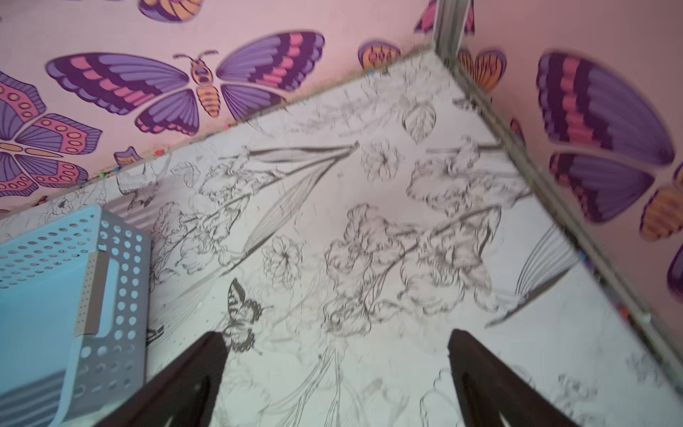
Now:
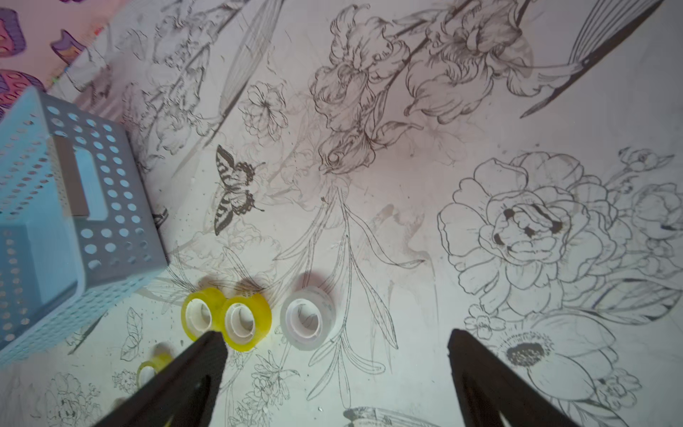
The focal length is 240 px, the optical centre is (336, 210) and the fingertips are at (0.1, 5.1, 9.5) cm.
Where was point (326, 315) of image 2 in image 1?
out of view
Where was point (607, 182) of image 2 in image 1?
[554, 402]
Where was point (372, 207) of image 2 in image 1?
[364, 377]
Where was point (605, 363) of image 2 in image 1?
out of view
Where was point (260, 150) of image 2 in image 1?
[271, 294]
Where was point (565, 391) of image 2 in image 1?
out of view
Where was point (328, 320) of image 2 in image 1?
out of view
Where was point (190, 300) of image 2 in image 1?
out of view
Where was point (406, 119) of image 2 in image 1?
[398, 302]
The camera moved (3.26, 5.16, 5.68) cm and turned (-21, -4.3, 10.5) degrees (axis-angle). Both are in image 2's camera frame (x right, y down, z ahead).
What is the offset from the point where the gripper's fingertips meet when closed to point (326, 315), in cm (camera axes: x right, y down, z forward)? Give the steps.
Match in image 1: out of view, so can't triangulate
Estimated depth ≈ 21.2 cm
Right of the camera ≈ -0.8 cm
Down from the camera ≈ 8.6 cm
Offset = (right, down, depth) - fingertips = (-0.8, 8.6, 21.2) - (0.1, 5.1, 9.5) = (-0.9, 3.5, 11.7) cm
Between the fingers? no
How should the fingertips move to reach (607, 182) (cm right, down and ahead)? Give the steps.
Match in image 1: (554, 402)
Lens distortion: small, but non-square pixels can throw off triangulation
Estimated depth ≈ 15.7 cm
Right of the camera ≈ 17.8 cm
Down from the camera ≈ -1.7 cm
Offset = (right, down, depth) - fingertips = (17.8, -1.7, 15.7) - (0.1, 5.1, 9.5) = (17.7, -6.8, 6.2) cm
Between the fingers? no
